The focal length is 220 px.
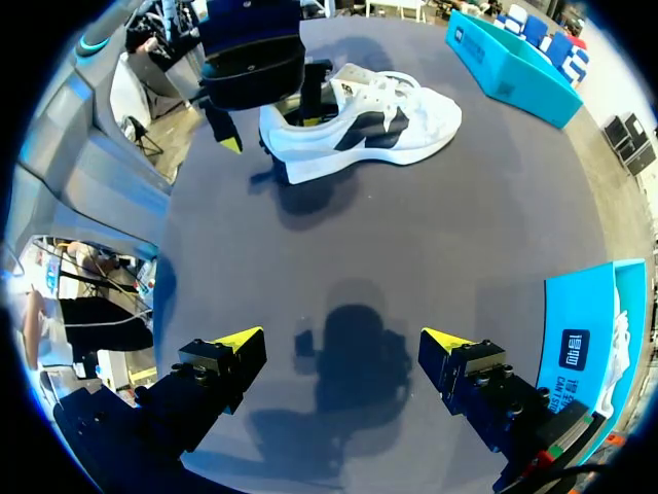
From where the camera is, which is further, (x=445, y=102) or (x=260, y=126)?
(x=445, y=102)

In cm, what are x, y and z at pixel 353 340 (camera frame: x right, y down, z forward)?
(1.1, 10.0, 23.4)

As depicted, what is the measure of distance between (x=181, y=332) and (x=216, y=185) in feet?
0.786

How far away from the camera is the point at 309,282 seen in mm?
252

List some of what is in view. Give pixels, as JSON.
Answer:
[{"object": "blue box", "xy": [581, 329]}]

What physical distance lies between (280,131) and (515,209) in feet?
1.133

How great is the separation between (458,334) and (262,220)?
0.956ft

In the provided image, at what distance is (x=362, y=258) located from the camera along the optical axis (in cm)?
25.4

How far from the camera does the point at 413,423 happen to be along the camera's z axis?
0.203 meters

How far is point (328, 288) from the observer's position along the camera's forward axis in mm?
249

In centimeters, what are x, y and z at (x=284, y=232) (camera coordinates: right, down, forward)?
(-7.5, -2.7, 26.8)

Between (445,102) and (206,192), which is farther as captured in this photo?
(206,192)

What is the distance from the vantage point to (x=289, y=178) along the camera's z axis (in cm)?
26.8

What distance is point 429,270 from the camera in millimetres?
246

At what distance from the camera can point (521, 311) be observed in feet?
0.726

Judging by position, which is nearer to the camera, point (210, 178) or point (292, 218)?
point (292, 218)

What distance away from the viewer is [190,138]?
4.478 ft

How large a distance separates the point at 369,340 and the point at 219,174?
0.336 metres
